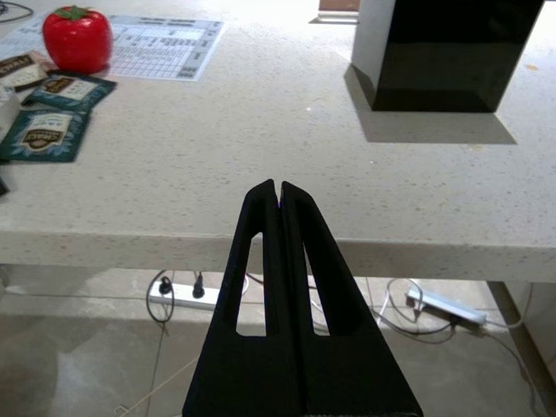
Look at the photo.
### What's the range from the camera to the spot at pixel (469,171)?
Roughly 16.4 in from the viewpoint.

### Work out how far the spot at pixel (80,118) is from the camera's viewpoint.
Somewhere near 17.1 in.

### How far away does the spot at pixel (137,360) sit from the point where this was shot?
The depth is 45.8 in.

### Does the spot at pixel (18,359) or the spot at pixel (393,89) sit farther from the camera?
Looks like the spot at pixel (18,359).

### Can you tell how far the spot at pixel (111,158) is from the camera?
Estimated at 15.7 in.

